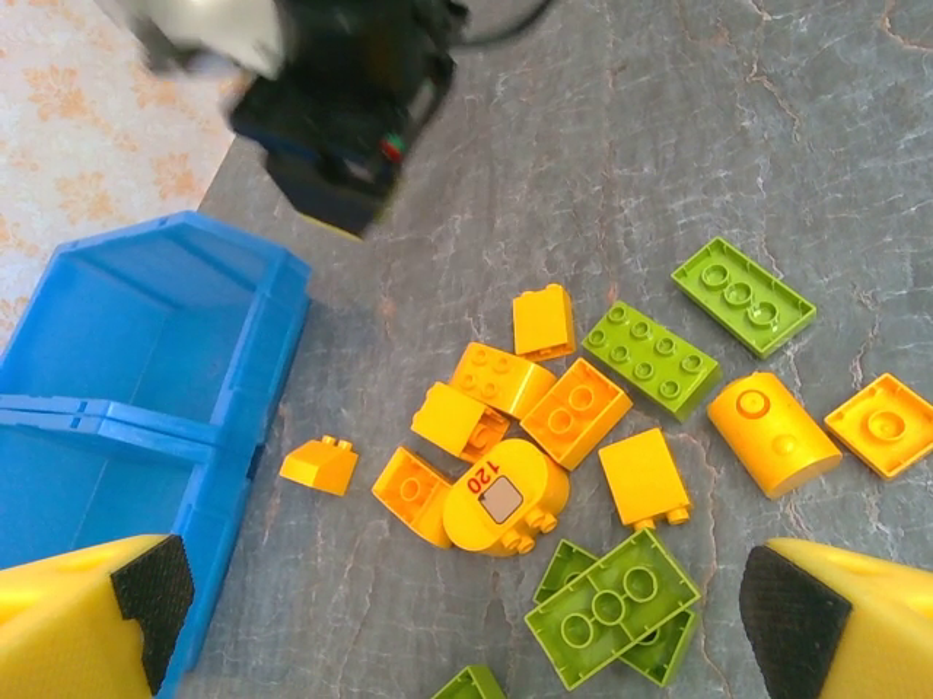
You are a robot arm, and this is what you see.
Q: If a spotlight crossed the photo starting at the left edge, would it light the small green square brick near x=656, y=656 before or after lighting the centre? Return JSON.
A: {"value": "after"}
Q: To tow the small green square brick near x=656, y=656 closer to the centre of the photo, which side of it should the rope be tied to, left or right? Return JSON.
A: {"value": "left"}
